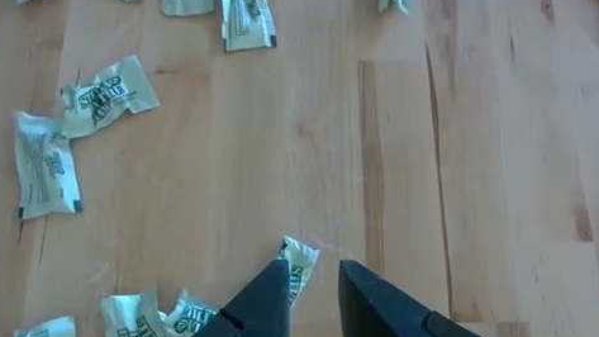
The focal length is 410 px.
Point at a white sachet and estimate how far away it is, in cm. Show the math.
Location: (46, 165)
Edges: (45, 118), (50, 212)
Apparent size = sqrt((50 - 45)^2 + (212 - 118)^2) = 94 px
True size ≈ 5.3 cm
Distance = focal length * true size / apparent size = 410 * 5.3 / 94 = 23.1 cm
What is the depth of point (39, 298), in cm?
20.8
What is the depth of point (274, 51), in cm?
24.9
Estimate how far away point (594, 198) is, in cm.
23.7
